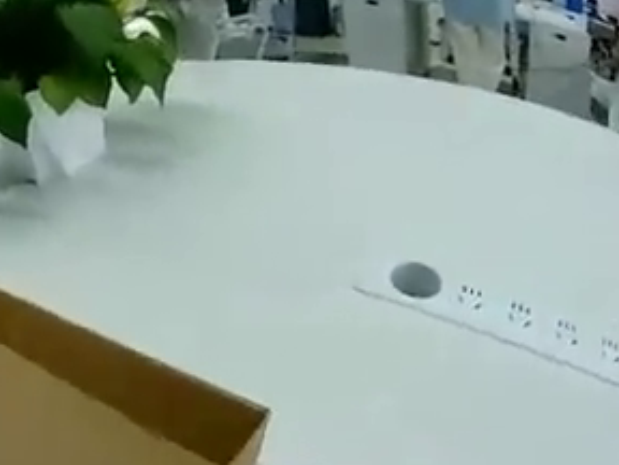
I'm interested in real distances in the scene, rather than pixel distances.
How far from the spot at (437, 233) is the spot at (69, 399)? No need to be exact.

32 centimeters

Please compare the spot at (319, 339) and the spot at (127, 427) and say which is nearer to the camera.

The spot at (127, 427)

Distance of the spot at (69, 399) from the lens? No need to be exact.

22 centimeters

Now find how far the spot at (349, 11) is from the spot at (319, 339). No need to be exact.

289 centimeters

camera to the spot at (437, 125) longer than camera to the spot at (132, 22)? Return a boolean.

True

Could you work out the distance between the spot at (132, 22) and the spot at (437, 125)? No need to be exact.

41 centimeters

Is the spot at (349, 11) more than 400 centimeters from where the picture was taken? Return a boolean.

False

